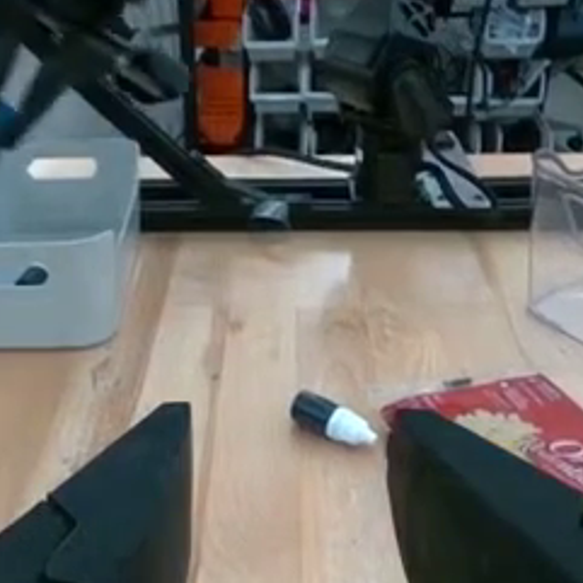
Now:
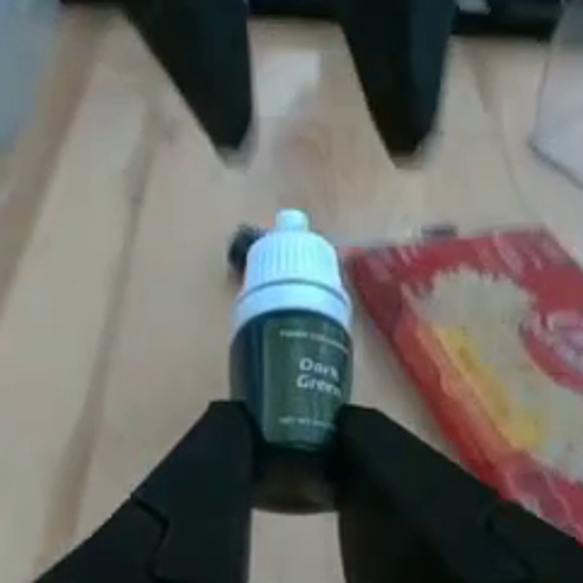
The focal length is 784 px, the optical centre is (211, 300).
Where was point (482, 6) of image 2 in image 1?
[474, 202]
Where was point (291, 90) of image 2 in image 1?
[328, 285]
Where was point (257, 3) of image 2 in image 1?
[295, 217]
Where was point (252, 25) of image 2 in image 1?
[292, 235]
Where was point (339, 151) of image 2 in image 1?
[372, 328]
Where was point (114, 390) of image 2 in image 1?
[212, 519]
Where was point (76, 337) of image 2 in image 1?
hidden
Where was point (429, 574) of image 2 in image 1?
on the gripper
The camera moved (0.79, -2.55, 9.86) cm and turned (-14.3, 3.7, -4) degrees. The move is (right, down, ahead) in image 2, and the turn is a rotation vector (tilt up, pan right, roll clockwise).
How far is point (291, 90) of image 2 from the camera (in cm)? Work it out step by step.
In image 1: (328, 285)
Lens distortion: small
Without the rotation = (328, 285) rotated by (14.3, -3.7, 4) degrees = (287, 92)
Disparity in x = 287 - 291 = -4 px, too small to triangulate
Depth by eye ≈ 46.7 cm
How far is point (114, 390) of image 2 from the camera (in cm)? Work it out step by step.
In image 1: (212, 519)
Lens distortion: small
Without the rotation = (212, 519) rotated by (14.3, -3.7, 4) degrees = (154, 316)
Disparity in y = 316 - 390 = -74 px
Pixels from centre = 316 - 300 = 16 px
Depth = (focal length · move down - pixels from centre · move ahead) / disparity = (784 · (-2.55) - 16 · 9.86) / (-74) = (-1999.2 - 157.76) / (-74) = -2156.96 / (-74) = 29.1 cm
